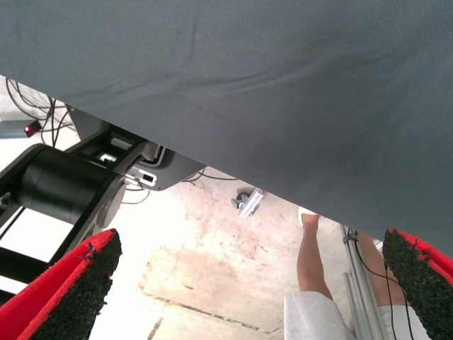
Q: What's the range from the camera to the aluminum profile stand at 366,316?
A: 86.4 cm.
